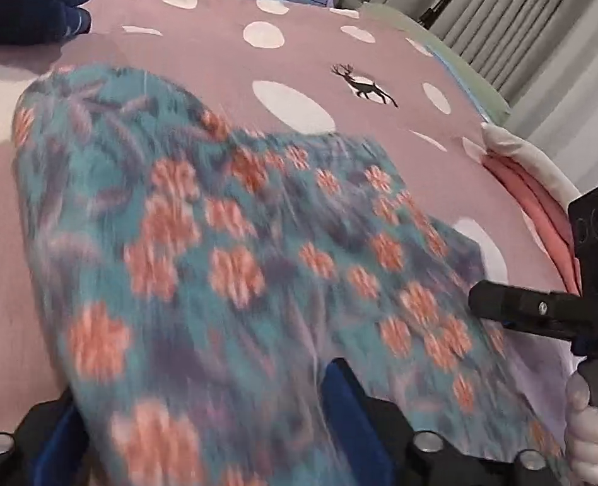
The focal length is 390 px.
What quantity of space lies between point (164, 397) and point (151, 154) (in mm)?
78

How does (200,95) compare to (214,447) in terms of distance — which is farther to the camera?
(200,95)

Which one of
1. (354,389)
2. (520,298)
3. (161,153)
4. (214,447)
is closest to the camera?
(214,447)

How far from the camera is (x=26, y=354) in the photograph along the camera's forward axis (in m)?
0.087

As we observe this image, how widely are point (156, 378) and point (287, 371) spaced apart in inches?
1.62

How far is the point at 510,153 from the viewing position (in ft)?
1.523

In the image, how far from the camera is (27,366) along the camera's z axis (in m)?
0.085

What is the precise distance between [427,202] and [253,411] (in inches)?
8.71

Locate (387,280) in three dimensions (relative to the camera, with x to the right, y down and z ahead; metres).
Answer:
(0.039, 0.016, 0.168)

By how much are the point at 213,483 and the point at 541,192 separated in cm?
50.6

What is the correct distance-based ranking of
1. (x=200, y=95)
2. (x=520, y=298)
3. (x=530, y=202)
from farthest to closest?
(x=530, y=202)
(x=200, y=95)
(x=520, y=298)

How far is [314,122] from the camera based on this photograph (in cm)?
26.6

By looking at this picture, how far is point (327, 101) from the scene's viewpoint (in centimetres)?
32.1

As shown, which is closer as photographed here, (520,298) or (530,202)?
(520,298)

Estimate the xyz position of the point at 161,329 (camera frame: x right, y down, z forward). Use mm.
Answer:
(-34, 22, 91)

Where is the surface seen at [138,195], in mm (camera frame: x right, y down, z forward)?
(-47, -15, 107)

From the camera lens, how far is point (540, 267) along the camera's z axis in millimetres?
341

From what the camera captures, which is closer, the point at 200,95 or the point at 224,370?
the point at 224,370

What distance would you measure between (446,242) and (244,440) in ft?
0.571

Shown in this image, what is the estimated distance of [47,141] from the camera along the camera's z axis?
10.1 cm

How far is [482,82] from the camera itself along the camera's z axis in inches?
35.06

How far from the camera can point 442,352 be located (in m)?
0.156

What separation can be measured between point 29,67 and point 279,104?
16.5cm
